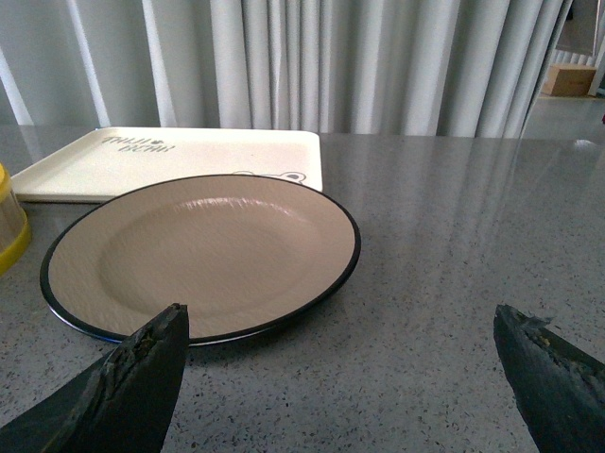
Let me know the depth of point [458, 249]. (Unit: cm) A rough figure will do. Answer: That's 36 centimetres.
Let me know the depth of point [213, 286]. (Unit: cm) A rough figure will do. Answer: That's 28 centimetres.
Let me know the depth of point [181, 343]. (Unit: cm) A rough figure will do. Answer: That's 9 centimetres.
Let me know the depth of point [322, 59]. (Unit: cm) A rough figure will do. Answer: That's 63 centimetres.
